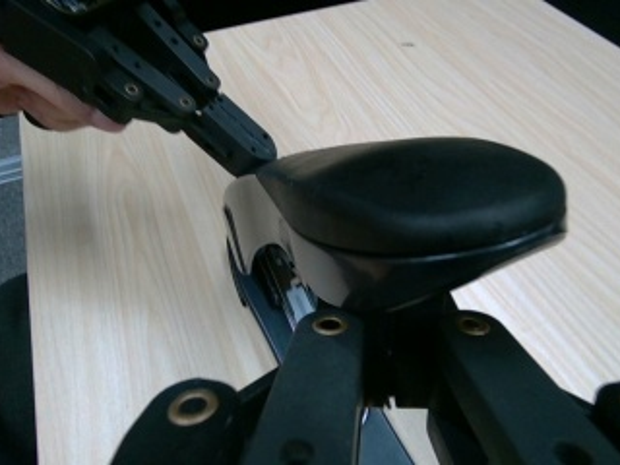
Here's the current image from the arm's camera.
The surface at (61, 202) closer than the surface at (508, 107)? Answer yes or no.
yes
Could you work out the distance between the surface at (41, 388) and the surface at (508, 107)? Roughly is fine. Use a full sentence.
The actual distance between the surface at (41, 388) and the surface at (508, 107) is close to 0.41 m.
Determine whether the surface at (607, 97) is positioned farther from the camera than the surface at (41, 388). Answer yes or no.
yes
